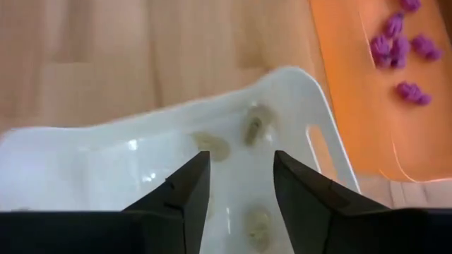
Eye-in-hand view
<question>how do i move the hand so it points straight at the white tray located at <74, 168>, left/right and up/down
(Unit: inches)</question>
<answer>Shift 5.1 in to the left and 1.5 in down.</answer>
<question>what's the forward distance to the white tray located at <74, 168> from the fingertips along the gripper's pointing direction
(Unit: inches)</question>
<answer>About 2.3 in along the axis.</answer>
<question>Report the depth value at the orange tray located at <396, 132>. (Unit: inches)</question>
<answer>It's about 9.5 in away.</answer>
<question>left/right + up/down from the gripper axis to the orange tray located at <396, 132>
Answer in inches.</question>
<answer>To center the orange tray located at <396, 132> on the tool axis, the gripper moves 6.7 in to the right and 1.4 in down.</answer>
